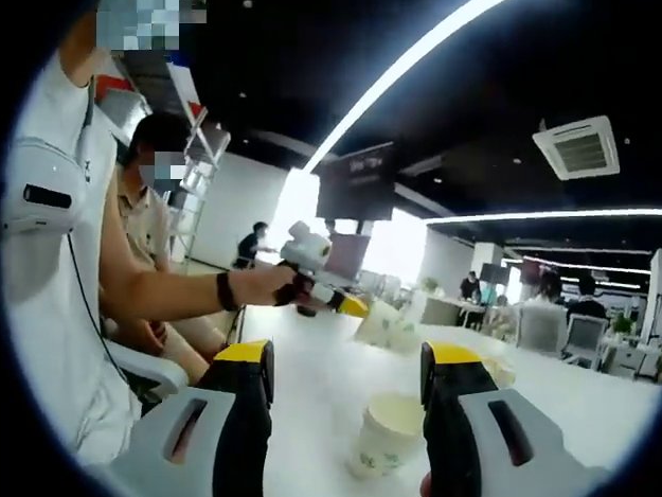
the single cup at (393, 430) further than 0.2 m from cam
No
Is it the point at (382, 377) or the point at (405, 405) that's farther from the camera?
point at (382, 377)
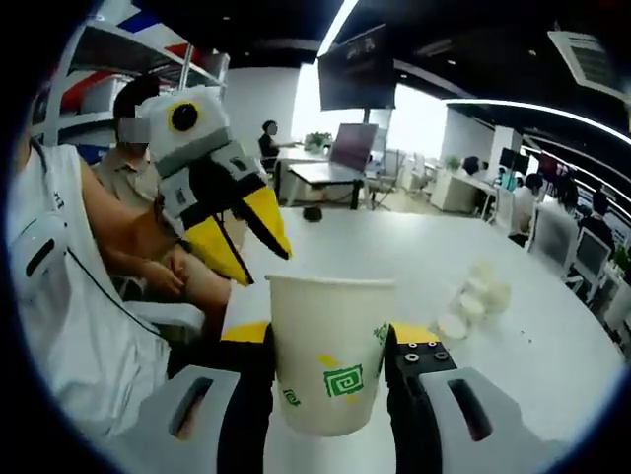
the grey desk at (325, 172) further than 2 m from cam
No
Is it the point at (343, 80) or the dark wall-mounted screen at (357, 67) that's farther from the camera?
point at (343, 80)
